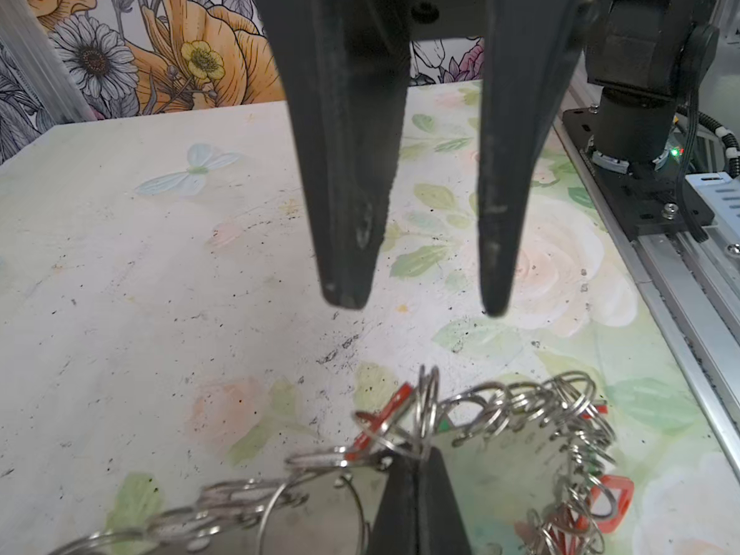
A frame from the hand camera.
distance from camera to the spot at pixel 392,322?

30.6 cm

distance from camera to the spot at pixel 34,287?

40.9 cm

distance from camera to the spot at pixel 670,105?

30.8 cm

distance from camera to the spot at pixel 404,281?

33.0 cm

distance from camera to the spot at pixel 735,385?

22.9 cm

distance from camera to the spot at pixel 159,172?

52.1 cm

